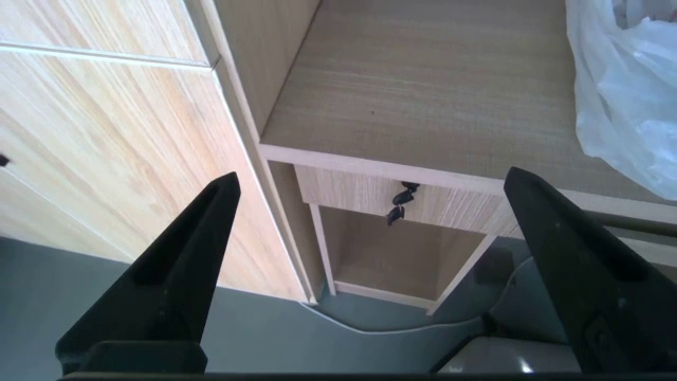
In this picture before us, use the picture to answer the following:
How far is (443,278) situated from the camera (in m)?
0.749

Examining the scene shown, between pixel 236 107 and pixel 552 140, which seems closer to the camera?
pixel 236 107

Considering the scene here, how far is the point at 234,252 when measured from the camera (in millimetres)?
647

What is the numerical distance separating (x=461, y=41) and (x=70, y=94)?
44.9 centimetres

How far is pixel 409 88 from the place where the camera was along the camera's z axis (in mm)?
405

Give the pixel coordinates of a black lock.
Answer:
[401, 200]

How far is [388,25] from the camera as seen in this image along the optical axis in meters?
0.471

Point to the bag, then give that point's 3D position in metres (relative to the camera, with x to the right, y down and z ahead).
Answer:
(624, 95), at (0.254, -0.090, 0.303)

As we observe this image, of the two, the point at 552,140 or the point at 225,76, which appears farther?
the point at 552,140

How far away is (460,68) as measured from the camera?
16.66 inches

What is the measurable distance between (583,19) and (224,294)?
0.948 m

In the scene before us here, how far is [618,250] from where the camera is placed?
0.086 meters

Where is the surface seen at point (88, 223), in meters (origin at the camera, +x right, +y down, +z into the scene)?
(-0.481, 0.049, 0.669)

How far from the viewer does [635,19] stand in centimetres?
32.0

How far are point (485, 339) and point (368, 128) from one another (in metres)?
0.734

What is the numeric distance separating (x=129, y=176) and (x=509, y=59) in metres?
0.511

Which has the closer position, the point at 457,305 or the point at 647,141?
the point at 647,141

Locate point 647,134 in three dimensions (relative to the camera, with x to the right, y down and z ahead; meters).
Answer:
(0.255, -0.052, 0.283)

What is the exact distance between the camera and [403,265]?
87.0cm
